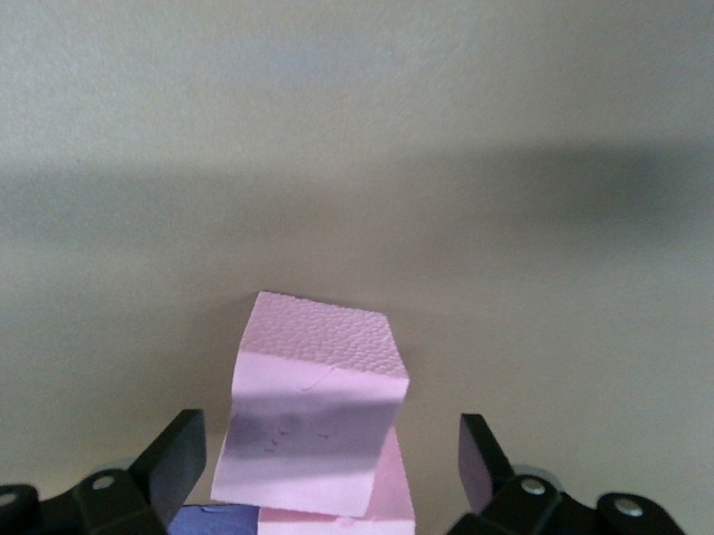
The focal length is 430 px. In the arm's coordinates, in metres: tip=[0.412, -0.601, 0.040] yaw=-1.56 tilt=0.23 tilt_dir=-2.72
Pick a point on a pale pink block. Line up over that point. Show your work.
Pale pink block: pixel (318, 407)
Where the gripper would land: (333, 435)
Error right in the image ~ -0.005 m
Error up in the image ~ 0.022 m
Image right, in the arm's axes = (cos(yaw), sin(yaw)) = (cos(-1.56), sin(-1.56)) = (0.011, -1.000)
Image up, in the arm's axes = (-sin(yaw), cos(yaw)) = (1.000, 0.011)
Move = error right * image right + error up * image up = -0.005 * (0.011, -1.000) + 0.022 * (1.000, 0.011) = (0.022, 0.005) m
New position = tip + move = (0.412, -0.601) + (0.022, 0.005) = (0.434, -0.596) m
Length of the move = sqrt(0.022**2 + 0.005**2) = 0.023 m
Lined up already (within 0.02 m)? 0.023 >= 0.02, so no
